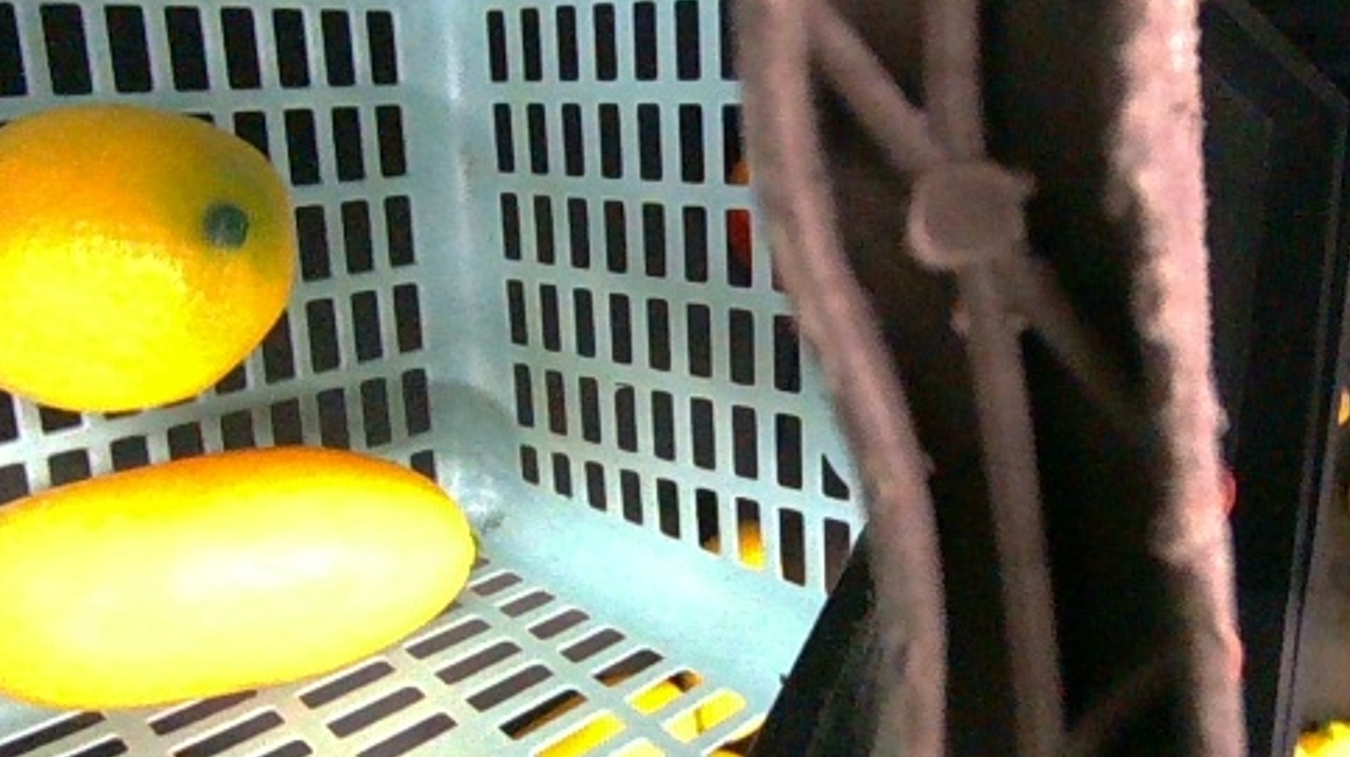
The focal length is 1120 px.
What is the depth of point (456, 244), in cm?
33.5
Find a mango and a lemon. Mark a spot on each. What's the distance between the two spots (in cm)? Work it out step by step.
Mango: pixel (194, 574), depth ≈ 24.4 cm
Lemon: pixel (110, 252), depth ≈ 21.5 cm
Gap in the image plane ≈ 6.9 cm
Depth gap = 24.4 - 21.5 = 2.9 cm
Straight-line distance = √(gap in the image plane² + depth gap²) = √(6.9² + 2.9²) = 7.5 cm
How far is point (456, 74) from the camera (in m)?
0.326
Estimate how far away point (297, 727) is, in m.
0.269
